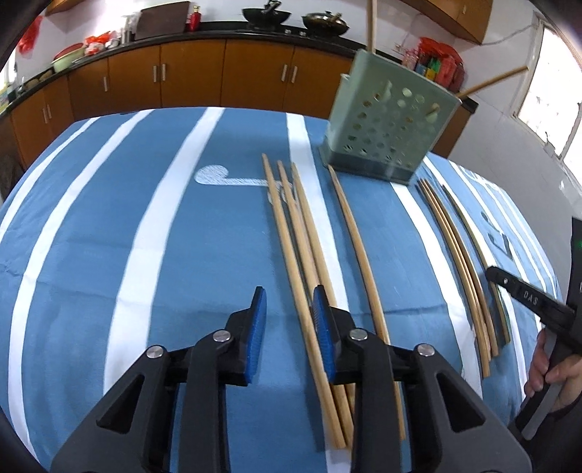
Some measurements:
how far away is the surface at (310, 70) from the camera in this shot
Around 102.3 cm.
how far away is the surface at (380, 103) from the camera in this shot
Around 18.2 cm.
how far away is the surface at (394, 349) from the camera in this shot
Around 7.2 cm.
how far away is the surface at (132, 284) from the camera in this shot
Around 12.1 cm.
how far away is the surface at (408, 221) from the camera in this shot
Around 22.1 cm.
how far away is the surface at (233, 299) from the camera in this shot
Around 13.3 cm.
The surface at (307, 86) is how far from the camera?
Around 110.5 cm.
